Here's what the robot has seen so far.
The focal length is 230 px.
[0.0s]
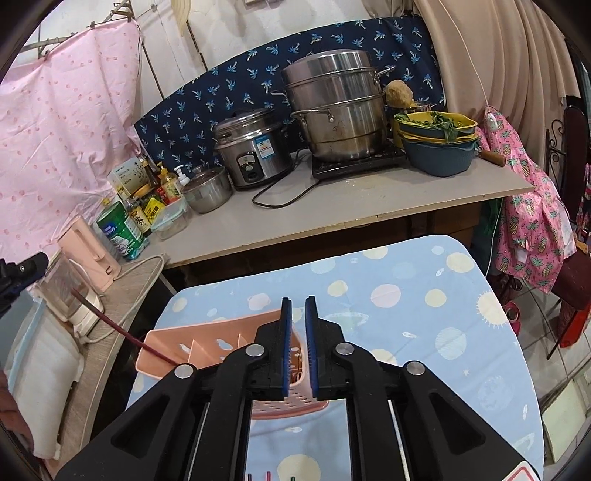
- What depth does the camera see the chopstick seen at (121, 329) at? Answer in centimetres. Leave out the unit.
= 19.1
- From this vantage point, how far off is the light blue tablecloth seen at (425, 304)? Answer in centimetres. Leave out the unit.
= 30.0
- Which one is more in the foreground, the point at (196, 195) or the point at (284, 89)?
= point at (284, 89)
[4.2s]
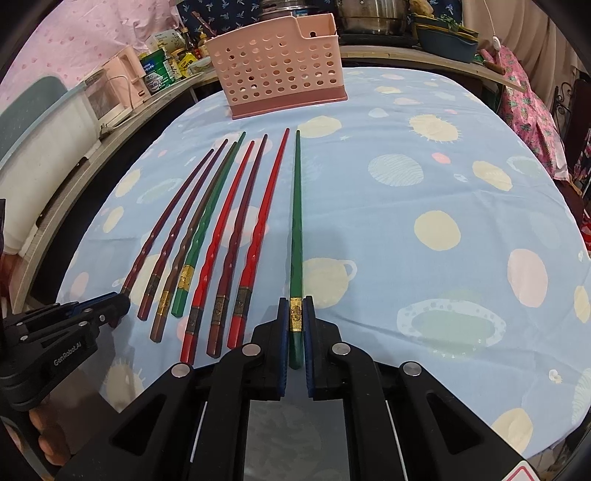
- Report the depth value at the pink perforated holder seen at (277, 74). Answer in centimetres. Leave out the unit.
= 25.6
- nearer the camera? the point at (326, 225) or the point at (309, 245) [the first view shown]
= point at (326, 225)
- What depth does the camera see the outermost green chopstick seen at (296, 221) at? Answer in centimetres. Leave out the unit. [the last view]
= 16.7
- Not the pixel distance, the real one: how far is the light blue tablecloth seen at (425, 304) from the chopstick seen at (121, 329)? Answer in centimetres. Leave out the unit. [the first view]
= 40.7
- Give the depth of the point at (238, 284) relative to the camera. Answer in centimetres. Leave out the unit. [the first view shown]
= 48.0
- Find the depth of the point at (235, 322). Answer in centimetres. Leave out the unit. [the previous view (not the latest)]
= 21.0
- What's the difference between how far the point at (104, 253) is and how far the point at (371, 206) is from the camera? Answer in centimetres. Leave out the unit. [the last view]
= 4.7
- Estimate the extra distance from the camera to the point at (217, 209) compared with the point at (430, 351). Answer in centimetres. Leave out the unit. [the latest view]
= 9.9
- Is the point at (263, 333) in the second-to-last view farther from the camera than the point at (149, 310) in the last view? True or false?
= False
